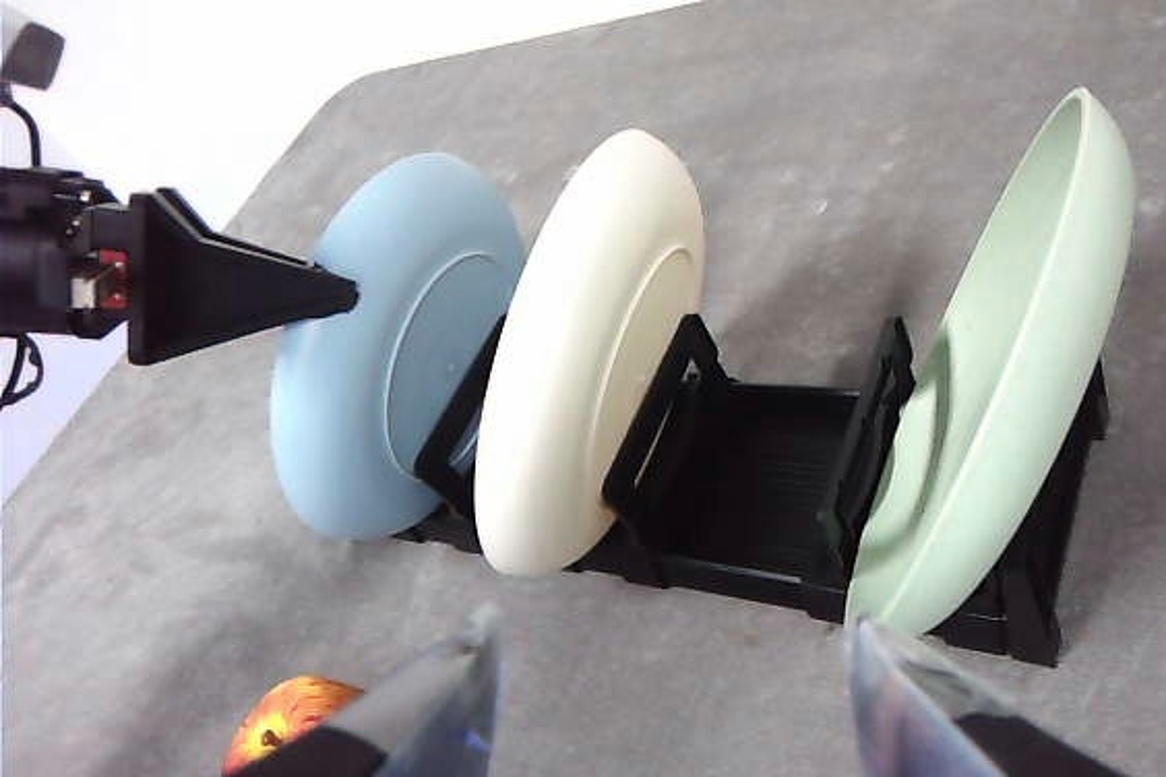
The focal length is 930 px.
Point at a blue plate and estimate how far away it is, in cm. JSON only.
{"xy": [424, 236], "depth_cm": 42.9}
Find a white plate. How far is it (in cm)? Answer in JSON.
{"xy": [612, 271], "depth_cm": 33.2}
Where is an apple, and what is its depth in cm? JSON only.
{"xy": [296, 705], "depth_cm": 45.0}
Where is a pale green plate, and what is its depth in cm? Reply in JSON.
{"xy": [985, 420], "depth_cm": 23.9}
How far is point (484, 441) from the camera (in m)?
0.324
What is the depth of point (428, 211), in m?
0.430
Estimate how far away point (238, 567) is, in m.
0.605
